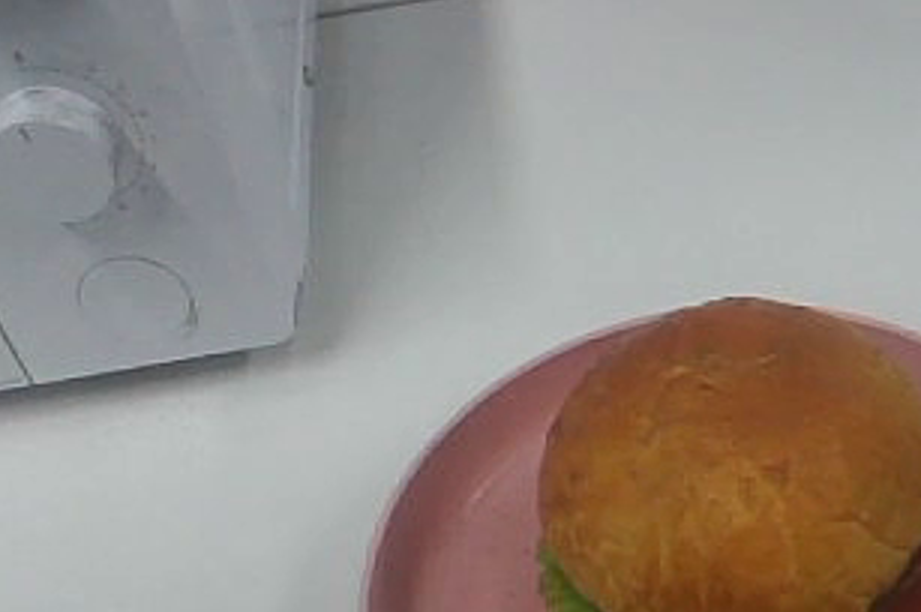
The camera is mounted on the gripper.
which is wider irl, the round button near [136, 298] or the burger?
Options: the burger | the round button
the burger
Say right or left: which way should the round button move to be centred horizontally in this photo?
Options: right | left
right
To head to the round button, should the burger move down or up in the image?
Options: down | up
up
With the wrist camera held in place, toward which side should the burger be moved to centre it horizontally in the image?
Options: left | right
left
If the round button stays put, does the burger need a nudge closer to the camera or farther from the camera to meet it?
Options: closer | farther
farther
